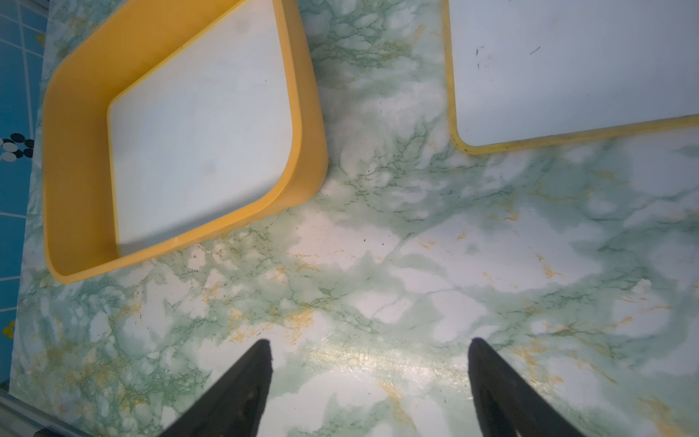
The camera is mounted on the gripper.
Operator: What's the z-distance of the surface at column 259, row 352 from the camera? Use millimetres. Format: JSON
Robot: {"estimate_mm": 98}
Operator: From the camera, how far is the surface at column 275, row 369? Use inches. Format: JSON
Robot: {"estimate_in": 9}
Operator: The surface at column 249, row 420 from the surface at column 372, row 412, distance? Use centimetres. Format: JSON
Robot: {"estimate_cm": 16}
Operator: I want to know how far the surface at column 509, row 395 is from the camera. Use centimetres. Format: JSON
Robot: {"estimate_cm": 6}
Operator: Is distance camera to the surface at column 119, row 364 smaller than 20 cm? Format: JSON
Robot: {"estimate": false}
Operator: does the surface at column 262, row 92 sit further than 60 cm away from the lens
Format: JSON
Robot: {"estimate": false}
